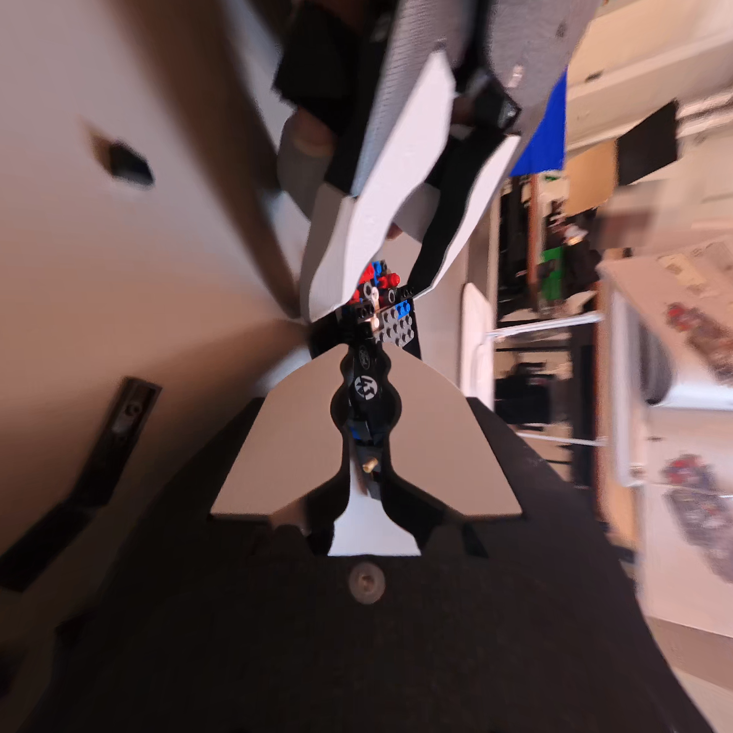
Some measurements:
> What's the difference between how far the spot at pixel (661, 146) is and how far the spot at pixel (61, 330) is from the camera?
About 131.9 centimeters.
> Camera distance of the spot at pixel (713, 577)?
About 25.6 centimeters.
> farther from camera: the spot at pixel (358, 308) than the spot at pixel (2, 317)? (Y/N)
Y.
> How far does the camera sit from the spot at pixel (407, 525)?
About 7.4 centimeters.
